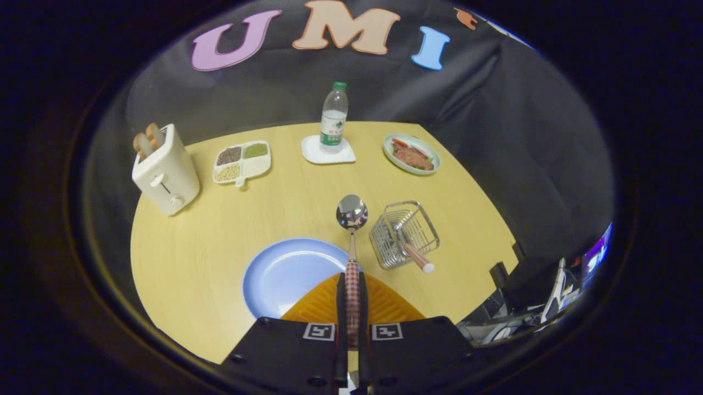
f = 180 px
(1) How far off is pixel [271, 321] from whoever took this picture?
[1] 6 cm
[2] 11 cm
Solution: [1]
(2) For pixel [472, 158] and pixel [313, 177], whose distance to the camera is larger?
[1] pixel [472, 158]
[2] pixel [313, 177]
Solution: [1]
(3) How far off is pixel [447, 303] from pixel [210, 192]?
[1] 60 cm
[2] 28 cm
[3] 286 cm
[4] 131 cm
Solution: [1]
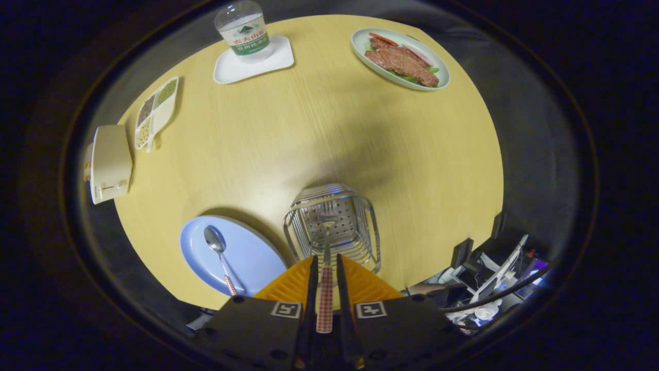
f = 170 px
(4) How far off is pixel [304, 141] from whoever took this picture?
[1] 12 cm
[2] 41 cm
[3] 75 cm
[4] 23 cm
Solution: [4]
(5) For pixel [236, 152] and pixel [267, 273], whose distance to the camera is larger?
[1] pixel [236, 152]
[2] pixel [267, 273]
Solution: [2]
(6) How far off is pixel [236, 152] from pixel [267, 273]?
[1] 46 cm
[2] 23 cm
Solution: [2]
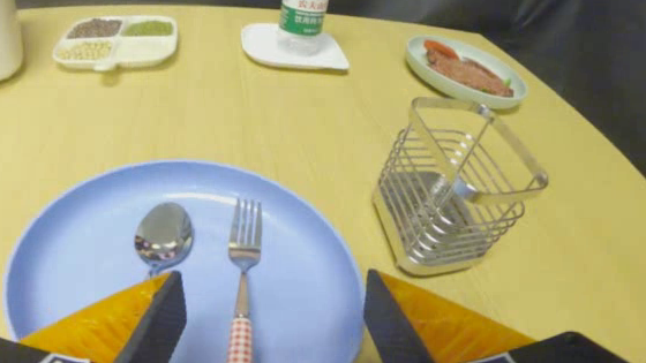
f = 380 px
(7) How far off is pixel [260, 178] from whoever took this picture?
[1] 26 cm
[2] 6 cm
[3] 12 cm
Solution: [1]
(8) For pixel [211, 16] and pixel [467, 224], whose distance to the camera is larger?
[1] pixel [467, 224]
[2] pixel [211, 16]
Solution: [2]
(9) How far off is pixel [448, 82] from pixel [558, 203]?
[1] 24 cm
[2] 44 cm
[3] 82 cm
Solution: [1]
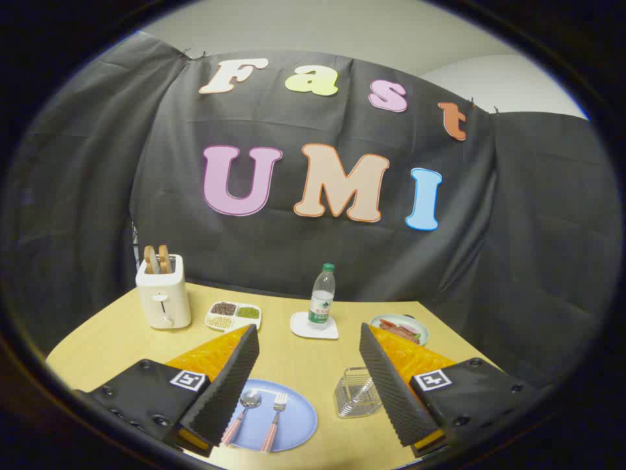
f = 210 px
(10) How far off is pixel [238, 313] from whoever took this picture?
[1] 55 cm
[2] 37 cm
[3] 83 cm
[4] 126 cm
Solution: [1]
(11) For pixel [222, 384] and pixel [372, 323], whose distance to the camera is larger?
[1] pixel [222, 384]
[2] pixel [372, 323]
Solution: [2]
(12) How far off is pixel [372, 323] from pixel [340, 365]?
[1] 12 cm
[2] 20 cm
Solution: [2]
